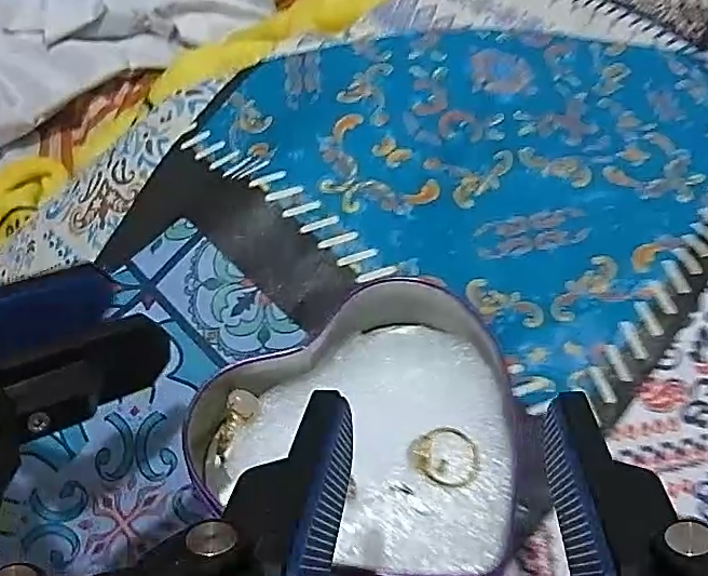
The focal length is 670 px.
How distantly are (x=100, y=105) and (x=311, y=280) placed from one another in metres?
0.447

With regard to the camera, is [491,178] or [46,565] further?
[491,178]

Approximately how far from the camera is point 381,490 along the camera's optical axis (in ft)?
0.613

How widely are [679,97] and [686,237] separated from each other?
12.4 cm

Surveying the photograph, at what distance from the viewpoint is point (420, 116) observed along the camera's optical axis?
28.0cm

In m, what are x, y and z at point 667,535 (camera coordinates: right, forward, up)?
(0.039, 0.075, -0.033)

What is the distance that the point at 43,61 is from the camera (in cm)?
60.4

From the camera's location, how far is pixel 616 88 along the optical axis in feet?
1.035

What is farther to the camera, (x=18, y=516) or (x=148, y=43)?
(x=148, y=43)

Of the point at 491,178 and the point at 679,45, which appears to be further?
the point at 679,45

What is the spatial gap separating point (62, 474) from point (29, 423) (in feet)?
0.372

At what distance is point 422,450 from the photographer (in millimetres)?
193

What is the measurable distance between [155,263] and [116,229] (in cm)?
5.7

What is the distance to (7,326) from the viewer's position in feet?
0.462

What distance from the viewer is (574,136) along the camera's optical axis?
0.283 meters

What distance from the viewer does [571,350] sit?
0.226 metres

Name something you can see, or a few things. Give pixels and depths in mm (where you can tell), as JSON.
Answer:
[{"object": "gold ring", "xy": [448, 456]}, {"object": "heart-shaped tin", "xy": [289, 373], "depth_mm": 209}, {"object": "bed", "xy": [516, 162], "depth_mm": 274}]

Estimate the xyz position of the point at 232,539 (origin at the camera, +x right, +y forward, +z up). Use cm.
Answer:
(-1.6, 8.2, -3.3)
